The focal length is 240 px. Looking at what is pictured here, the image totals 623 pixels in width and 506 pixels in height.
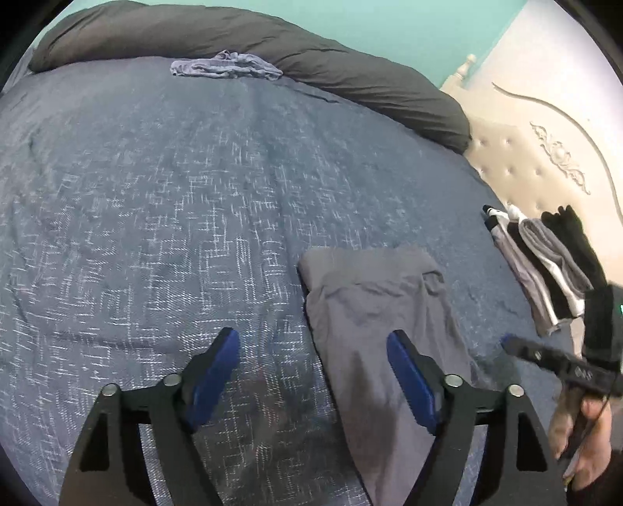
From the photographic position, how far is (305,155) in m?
0.308

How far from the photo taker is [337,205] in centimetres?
26.8

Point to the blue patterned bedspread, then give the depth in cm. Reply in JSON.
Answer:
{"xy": [156, 214], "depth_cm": 16.0}

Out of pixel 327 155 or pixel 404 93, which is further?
pixel 404 93

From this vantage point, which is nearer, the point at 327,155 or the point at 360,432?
the point at 360,432

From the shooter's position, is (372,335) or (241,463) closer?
(241,463)

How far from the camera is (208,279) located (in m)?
0.156

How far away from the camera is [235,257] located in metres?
0.174

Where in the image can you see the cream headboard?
[545, 156]

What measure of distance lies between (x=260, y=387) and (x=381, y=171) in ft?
1.291

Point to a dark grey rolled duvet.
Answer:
[312,51]

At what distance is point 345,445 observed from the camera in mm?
133

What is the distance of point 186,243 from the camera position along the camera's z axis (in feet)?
0.529

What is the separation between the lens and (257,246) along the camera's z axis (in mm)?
187

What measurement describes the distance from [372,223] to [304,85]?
1.883ft

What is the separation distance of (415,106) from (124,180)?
0.910m

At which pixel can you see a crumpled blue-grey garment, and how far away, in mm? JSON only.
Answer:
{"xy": [226, 68], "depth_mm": 387}

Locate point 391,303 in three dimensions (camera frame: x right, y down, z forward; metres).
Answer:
(0.075, 0.034, 0.218)

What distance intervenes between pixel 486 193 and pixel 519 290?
500mm

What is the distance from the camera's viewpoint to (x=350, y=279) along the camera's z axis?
0.668 ft

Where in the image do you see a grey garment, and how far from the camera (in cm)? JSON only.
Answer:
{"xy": [374, 311], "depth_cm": 20.2}

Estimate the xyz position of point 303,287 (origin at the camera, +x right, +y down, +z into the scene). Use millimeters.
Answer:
(-7, 16, 187)
